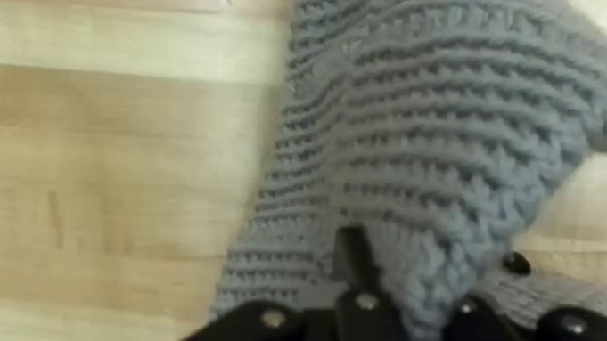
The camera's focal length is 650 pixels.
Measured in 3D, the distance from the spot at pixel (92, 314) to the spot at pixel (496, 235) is 21.6 cm.
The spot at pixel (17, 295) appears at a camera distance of 29.2 cm.
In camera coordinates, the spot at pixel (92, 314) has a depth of 29.3 cm.
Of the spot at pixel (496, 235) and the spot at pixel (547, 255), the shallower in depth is the spot at pixel (496, 235).
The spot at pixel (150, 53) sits 27.7 cm from the camera.
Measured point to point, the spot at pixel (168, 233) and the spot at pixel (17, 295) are 7.7 cm apart.
